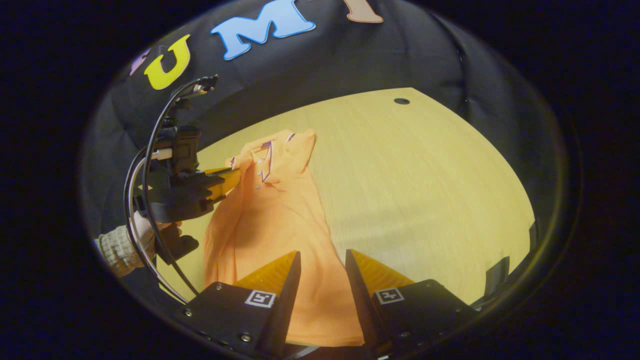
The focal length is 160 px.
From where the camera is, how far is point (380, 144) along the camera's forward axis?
1.008 feet

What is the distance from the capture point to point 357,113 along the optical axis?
1.372ft

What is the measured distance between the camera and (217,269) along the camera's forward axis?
0.20 metres

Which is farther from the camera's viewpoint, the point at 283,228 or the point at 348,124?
the point at 348,124

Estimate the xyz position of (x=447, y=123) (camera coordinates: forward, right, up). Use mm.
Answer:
(289, 330, 178)

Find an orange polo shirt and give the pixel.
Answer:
(272,220)

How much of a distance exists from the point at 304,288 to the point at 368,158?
0.27 metres

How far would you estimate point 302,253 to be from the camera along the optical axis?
19.9 cm

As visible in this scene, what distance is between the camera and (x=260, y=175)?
0.34 metres

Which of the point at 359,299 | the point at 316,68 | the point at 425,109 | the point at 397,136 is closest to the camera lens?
the point at 359,299

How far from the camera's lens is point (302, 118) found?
48.5 centimetres

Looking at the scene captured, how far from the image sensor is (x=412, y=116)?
34.4 cm

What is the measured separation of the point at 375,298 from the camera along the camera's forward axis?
0.06 meters

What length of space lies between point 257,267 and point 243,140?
19.02 inches

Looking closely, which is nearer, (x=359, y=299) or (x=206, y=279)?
(x=359, y=299)

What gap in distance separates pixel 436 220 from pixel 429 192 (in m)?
0.05

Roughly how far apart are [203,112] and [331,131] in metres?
0.55

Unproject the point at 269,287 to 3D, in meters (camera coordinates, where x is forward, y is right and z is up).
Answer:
(0.079, -0.033, -0.075)

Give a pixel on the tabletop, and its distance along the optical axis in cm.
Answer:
[401,101], 40.9 cm

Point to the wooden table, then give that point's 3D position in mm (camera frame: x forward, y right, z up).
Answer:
(425, 190), at (213, 164, -11)
